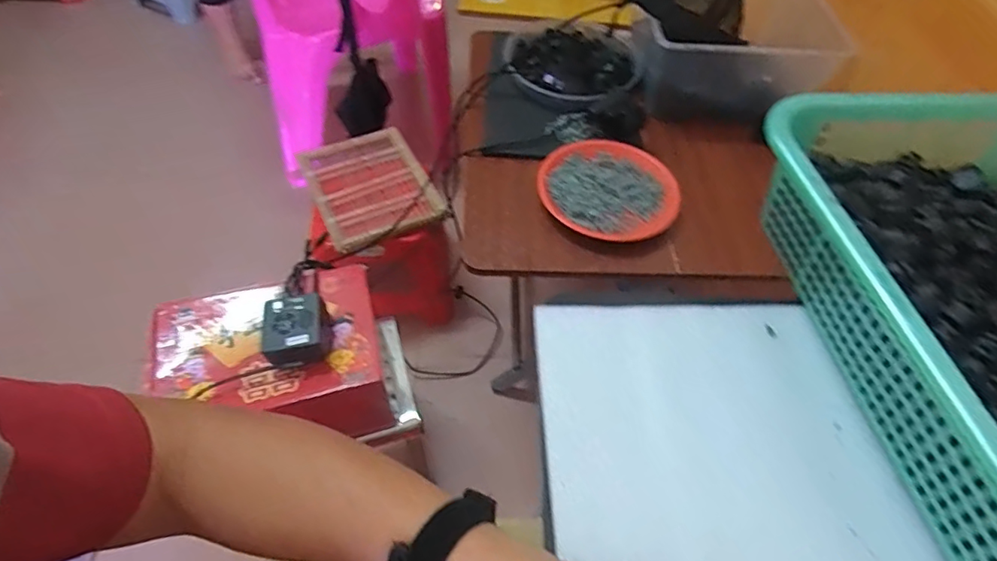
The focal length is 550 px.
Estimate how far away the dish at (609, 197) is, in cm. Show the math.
Edges: (536, 190), (680, 190)
True size ≈ 20.6 cm
Size in the image = 680 - 536 = 144 px
Distance from the camera = focal length * true size / size in the image = 550 * 20.6 / 144 = 78.7 cm
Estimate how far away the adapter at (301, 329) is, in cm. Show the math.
Edges: (303, 293), (303, 365)
True size ≈ 9.2 cm
Size in the image = 365 - 293 = 72 px
Distance from the camera = focal length * true size / size in the image = 550 * 9.2 / 72 = 70.3 cm
